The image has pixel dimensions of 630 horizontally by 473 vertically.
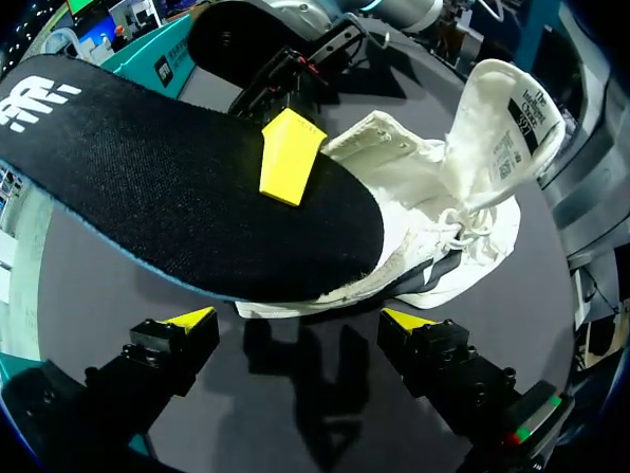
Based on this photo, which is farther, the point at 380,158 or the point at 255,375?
the point at 255,375

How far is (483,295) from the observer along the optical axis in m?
0.173

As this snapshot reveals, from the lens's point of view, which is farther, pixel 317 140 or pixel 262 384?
pixel 262 384

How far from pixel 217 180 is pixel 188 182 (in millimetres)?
11

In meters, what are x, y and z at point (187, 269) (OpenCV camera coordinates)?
(-0.038, 0.010, 0.059)

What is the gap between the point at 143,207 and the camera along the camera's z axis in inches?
2.08

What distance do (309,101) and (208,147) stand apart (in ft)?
0.192

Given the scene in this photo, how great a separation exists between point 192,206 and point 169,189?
1.0cm

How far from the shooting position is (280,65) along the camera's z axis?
0.108 m

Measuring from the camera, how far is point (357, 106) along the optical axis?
27.3 cm

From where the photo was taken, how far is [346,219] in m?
0.122

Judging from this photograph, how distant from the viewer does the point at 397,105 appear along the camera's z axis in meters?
0.276

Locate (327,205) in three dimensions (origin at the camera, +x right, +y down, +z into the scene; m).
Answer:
(0.006, -0.016, 0.114)

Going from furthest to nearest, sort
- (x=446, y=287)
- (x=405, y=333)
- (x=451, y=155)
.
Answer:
(x=446, y=287)
(x=451, y=155)
(x=405, y=333)

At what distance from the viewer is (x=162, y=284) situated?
0.183 meters

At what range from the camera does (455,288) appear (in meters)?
0.150

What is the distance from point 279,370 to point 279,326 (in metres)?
0.039

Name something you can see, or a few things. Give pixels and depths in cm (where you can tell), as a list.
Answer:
- insole (168, 180): 6.0 cm
- shoe (443, 218)
